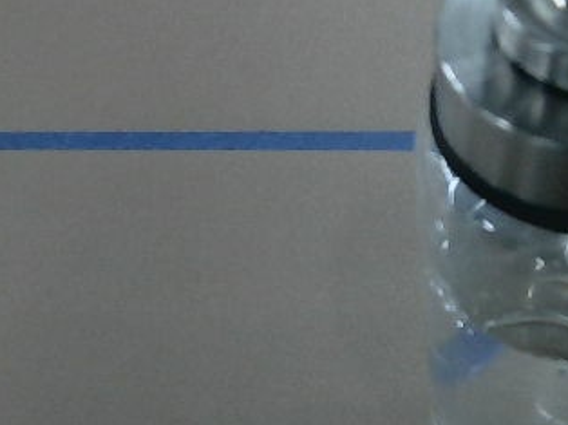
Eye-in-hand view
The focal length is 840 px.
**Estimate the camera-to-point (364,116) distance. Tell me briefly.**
The depth is 0.341 metres.

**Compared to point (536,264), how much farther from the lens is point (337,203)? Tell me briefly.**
Something like 0.190 metres.

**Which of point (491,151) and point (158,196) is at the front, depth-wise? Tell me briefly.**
Point (491,151) is closer to the camera.

